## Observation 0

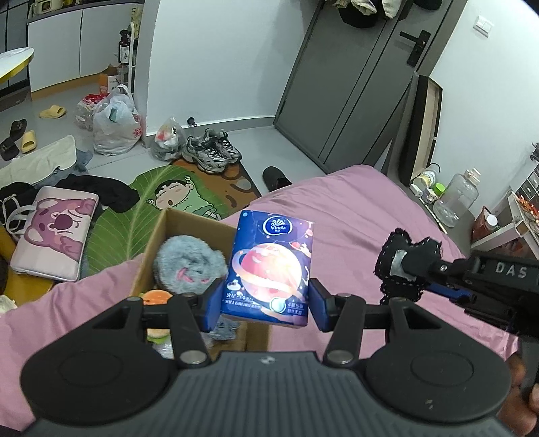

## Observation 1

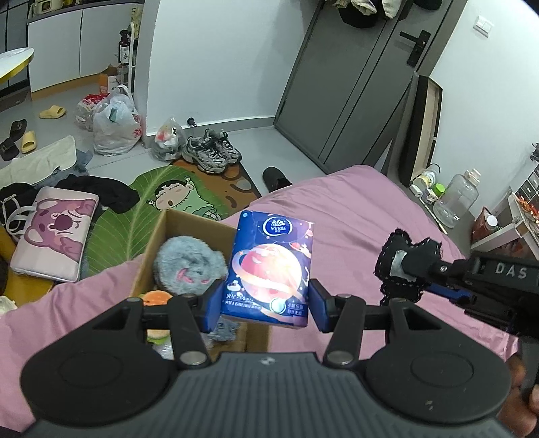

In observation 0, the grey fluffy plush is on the left.
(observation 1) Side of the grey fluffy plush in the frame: left.
